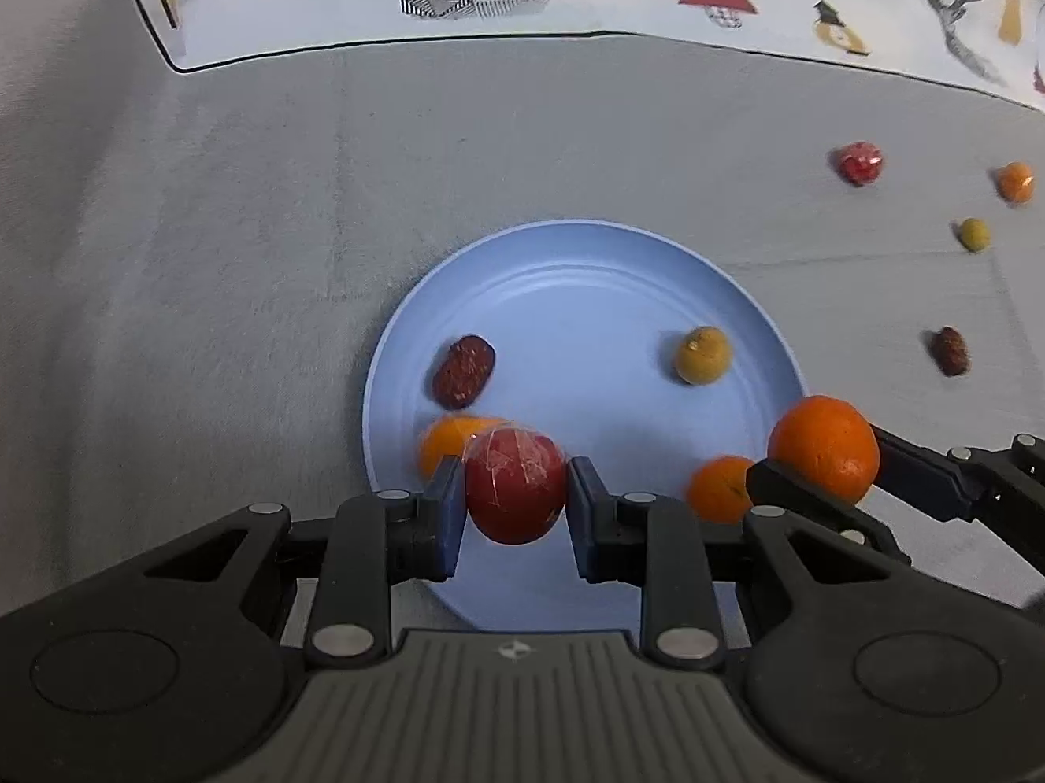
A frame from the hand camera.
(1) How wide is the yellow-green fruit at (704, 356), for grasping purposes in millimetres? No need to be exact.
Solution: 29 mm.
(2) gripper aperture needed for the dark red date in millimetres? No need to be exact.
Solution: 22 mm.
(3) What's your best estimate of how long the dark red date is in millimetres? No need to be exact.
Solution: 34 mm.
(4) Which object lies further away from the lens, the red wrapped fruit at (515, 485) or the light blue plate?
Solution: The light blue plate.
